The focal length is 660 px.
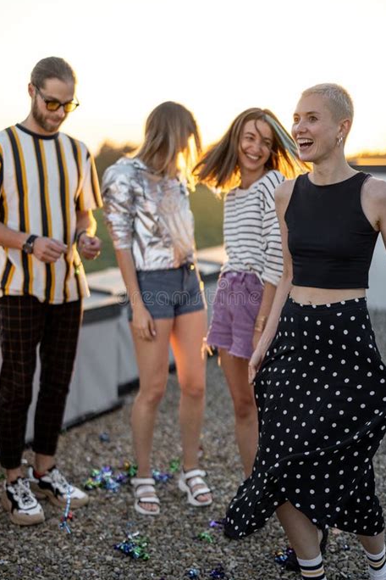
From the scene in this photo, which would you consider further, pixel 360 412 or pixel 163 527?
pixel 163 527

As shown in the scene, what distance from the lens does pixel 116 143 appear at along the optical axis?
8.97 metres

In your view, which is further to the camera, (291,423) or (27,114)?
(27,114)

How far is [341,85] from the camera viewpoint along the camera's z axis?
2.10 metres

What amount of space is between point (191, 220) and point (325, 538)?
1.49 m

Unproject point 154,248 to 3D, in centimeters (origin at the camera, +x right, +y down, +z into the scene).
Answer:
(-17, -19, 300)

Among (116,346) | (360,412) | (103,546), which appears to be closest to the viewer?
(360,412)

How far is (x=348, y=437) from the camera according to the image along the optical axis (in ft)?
6.87

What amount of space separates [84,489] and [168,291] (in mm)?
1161

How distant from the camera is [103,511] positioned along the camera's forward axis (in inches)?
124

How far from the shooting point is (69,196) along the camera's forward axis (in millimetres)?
2941

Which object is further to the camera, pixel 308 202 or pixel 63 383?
pixel 63 383

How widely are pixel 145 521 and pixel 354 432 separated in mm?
1348

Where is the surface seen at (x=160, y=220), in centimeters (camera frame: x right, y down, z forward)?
(-15, -31, 298)

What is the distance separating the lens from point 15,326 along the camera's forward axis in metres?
2.86

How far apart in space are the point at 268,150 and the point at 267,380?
102cm

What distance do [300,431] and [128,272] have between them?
119 cm

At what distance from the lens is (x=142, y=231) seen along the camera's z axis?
9.80 feet

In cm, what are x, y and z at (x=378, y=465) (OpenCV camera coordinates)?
(103, 97, 367)

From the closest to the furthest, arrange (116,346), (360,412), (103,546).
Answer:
(360,412), (103,546), (116,346)

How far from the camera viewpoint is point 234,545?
9.29 feet

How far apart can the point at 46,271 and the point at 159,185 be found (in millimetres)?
634

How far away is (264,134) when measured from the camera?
276 cm
